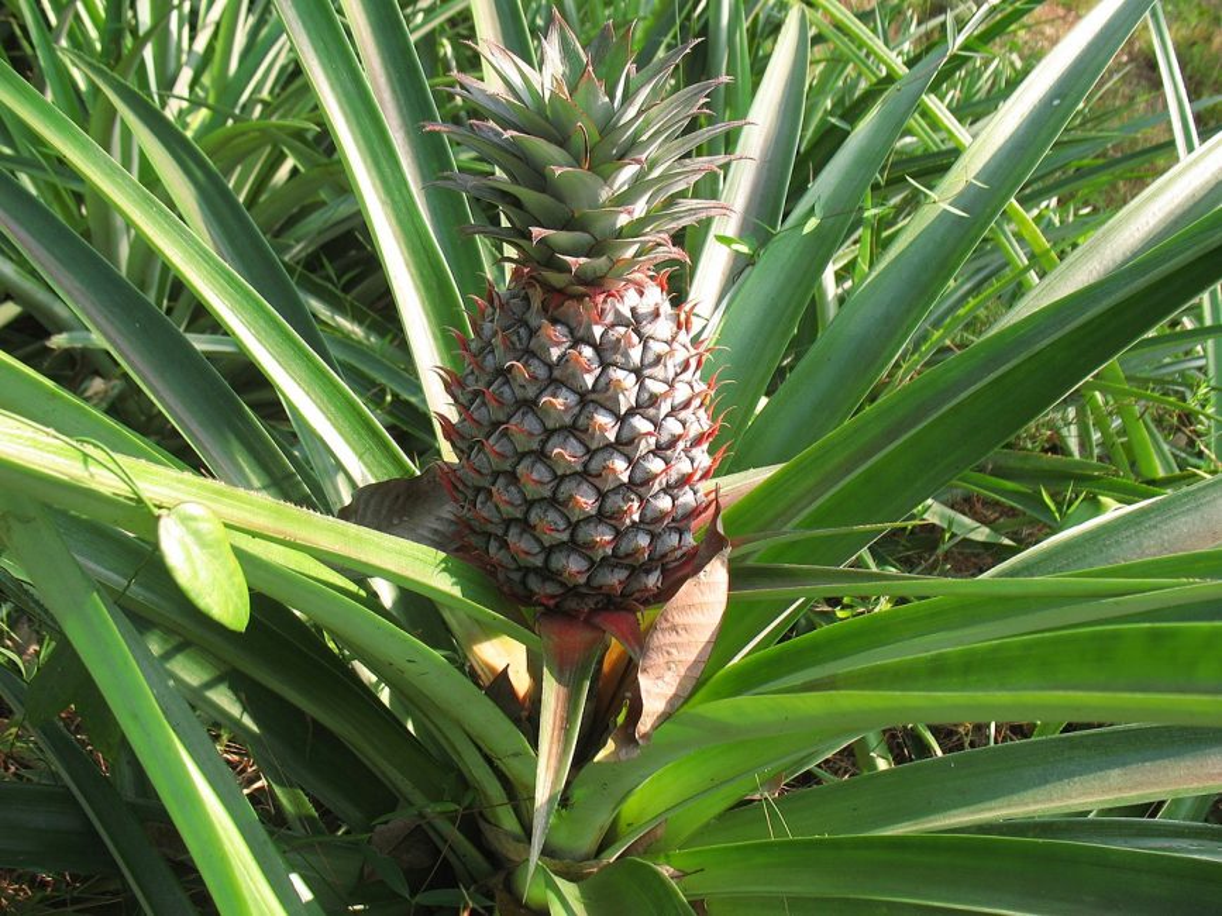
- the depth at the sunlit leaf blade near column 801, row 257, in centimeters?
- 99 centimeters.
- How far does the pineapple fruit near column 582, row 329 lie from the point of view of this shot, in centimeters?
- 81 centimeters.
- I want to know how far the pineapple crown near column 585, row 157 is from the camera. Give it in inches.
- 32 inches.
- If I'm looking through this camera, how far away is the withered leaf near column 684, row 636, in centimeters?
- 80 centimeters.
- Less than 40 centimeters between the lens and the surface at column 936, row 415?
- No.
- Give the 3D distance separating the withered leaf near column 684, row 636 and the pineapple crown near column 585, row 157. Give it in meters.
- 0.24 meters.
